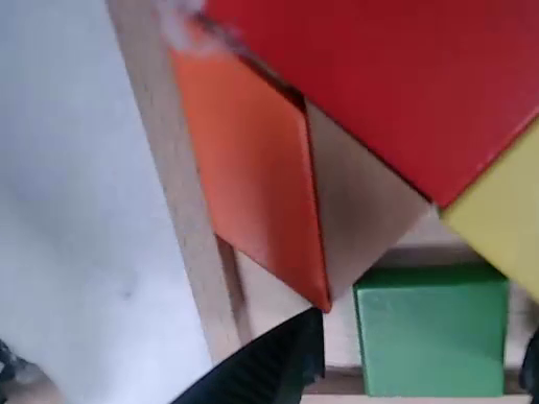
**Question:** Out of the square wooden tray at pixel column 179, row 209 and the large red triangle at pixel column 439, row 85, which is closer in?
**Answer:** The large red triangle is closer.

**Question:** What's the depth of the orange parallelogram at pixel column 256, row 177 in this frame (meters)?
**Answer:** 0.111 m.

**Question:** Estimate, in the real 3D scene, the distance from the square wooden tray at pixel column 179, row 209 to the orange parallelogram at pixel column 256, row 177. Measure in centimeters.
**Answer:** That's roughly 2.3 cm.

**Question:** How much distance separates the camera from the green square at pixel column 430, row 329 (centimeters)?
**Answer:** Somewhere near 12.6 cm.

